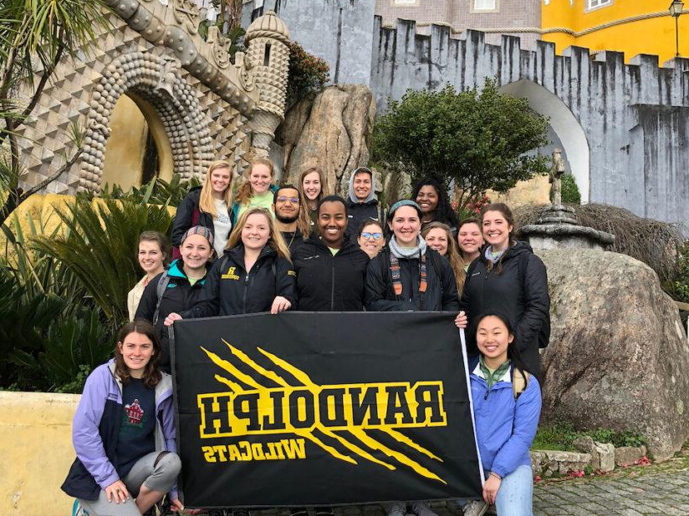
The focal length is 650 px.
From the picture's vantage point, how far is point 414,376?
3982 mm

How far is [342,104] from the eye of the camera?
19825mm

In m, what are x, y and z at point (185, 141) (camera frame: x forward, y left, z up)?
(13.95, 3.45, 2.53)

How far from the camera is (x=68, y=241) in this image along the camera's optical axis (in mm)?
5959

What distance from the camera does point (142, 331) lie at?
3813mm

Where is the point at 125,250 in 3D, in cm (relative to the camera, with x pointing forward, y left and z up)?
(601, 204, 7)

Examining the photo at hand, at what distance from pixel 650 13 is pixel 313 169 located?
96.4 ft

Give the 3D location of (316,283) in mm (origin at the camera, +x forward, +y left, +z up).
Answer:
(4213, 182, -163)

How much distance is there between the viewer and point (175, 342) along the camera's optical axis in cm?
402

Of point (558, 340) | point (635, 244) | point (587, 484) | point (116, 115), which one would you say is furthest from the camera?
point (635, 244)

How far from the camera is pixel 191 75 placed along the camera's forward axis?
13.6 metres

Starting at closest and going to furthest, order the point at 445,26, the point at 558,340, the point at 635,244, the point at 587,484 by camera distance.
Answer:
the point at 587,484 < the point at 558,340 < the point at 635,244 < the point at 445,26

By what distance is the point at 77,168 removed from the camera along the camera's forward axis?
1066cm

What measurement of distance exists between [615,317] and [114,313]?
4850 mm

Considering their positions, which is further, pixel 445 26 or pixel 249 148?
pixel 445 26

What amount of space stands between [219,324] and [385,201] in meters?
12.9

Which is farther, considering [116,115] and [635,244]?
[635,244]

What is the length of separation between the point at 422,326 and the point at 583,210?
54.4ft

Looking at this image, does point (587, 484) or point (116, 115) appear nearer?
point (587, 484)

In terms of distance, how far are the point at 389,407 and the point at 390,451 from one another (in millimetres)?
245

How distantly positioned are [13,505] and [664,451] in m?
5.34

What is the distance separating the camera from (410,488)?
3.83 meters

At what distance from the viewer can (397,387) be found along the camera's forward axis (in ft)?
13.0
